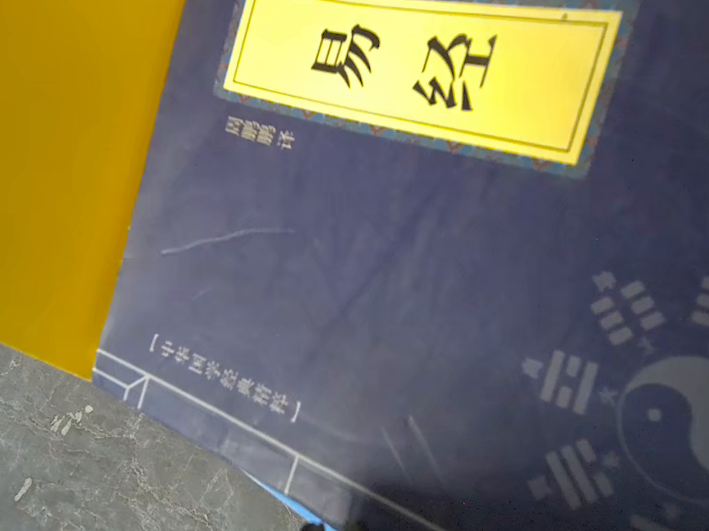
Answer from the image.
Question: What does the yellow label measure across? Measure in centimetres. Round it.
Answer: The width across the yellow label works out to 3 centimeters.

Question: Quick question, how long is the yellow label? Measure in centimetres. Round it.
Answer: The overall length of the yellow label works out to 9 centimeters.

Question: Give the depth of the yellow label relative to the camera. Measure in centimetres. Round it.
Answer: From the look of it, the yellow label is 10 centimeters from the camera.

